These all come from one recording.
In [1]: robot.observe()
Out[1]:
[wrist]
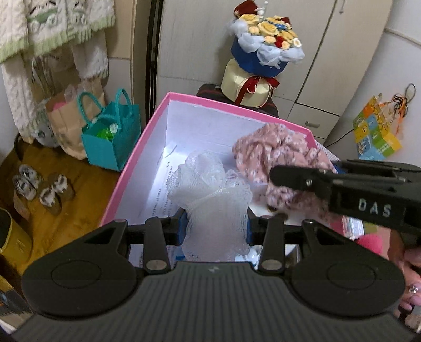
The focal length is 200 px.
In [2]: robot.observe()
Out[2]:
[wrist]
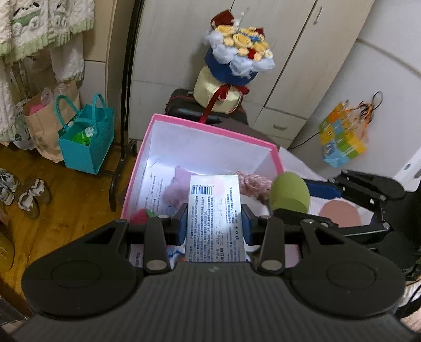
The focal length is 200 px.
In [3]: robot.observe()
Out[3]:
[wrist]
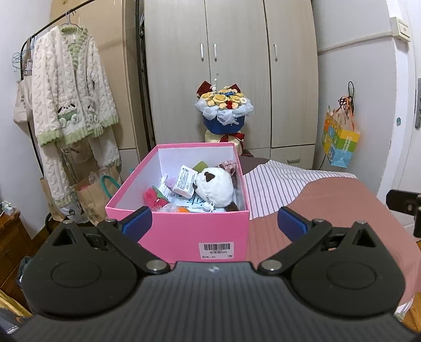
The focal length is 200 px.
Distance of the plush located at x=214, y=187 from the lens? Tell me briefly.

Roughly 37.8 cm.

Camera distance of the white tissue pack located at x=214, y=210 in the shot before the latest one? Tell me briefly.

14.3 cm.

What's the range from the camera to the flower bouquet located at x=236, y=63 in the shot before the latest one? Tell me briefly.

Somewhere near 55.4 cm.

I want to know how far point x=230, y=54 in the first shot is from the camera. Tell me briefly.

Close to 75.1 cm.

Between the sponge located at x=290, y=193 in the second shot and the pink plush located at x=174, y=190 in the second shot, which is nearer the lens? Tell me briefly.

The sponge is the nearer one.

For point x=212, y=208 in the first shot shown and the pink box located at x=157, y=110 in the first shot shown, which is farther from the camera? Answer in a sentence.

The pink box located at x=157, y=110 in the first shot shown sits farther back.

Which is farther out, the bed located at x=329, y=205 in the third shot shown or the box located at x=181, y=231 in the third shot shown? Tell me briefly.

the bed

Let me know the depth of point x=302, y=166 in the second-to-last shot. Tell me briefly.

The depth is 55.0 cm.

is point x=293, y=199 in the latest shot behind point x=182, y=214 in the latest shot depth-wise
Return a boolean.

True

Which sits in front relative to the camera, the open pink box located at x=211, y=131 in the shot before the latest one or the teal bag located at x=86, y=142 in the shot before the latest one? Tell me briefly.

The nearer one is the open pink box.

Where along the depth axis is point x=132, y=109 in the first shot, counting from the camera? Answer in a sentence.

The camera is 83.6 cm from point x=132, y=109 in the first shot.

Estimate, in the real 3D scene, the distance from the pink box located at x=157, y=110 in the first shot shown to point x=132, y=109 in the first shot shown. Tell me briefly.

That's roughly 72.8 cm.

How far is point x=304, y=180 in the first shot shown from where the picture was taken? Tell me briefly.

About 13.0 cm from the camera.

